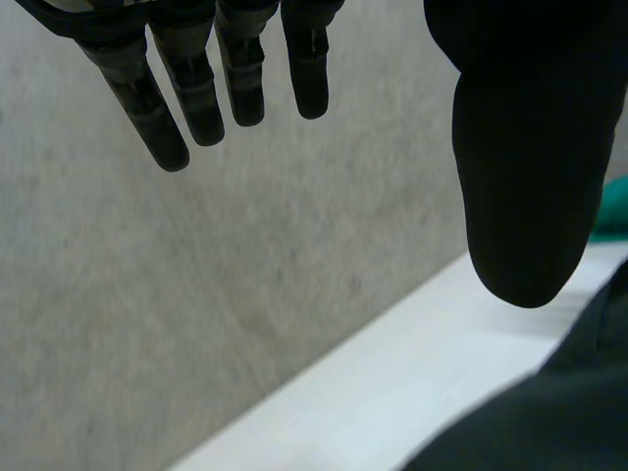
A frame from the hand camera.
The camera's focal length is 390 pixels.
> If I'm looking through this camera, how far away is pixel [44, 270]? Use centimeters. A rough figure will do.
46 centimeters.
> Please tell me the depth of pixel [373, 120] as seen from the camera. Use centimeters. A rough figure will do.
72 centimeters.
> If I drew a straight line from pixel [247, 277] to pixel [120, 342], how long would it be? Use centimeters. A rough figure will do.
19 centimeters.
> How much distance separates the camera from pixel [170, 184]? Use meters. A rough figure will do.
0.54 meters.
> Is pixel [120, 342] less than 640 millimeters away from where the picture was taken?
Yep.
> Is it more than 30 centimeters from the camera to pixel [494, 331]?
Yep.
